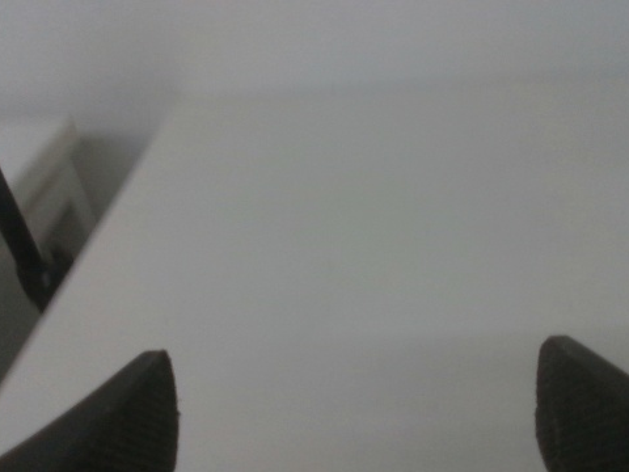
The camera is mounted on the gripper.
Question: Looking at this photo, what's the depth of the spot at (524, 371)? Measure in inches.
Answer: About 11.5 inches.

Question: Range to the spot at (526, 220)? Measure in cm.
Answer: About 39.6 centimetres.

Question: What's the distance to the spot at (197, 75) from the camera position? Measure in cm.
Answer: About 61.5 centimetres.

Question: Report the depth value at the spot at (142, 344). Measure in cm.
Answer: About 34.4 centimetres.

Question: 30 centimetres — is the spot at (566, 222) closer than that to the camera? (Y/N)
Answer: N.

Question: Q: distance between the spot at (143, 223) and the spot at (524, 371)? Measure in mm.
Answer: About 292 millimetres.

